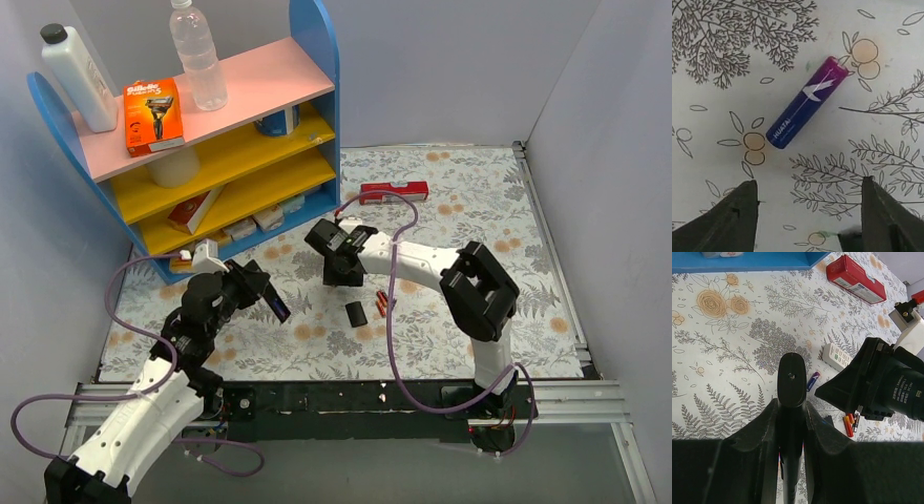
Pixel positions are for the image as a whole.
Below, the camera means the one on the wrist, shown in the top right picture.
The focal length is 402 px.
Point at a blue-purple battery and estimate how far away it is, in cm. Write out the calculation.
Position in the image: (807, 102)
Endpoints: (772, 145), (840, 63)
Size in the image = √((840 - 772)² + (145 - 63)²) = 107 px
Real size ≈ 4.4 cm
Distance from the camera = focal length · real size / size in the image = 402 · 4.4 / 107 = 16.5 cm
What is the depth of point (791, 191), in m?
0.186
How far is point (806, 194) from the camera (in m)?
0.185
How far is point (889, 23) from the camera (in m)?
0.151
